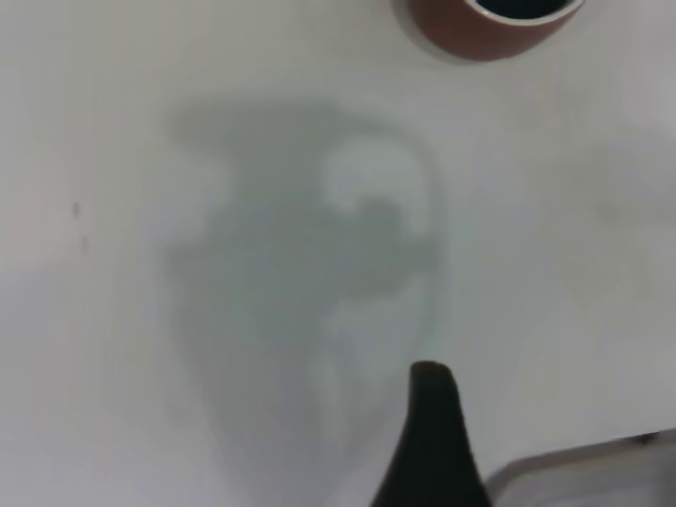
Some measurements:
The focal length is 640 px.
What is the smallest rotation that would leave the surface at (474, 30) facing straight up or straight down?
About 88 deg
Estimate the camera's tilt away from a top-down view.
About 8 deg
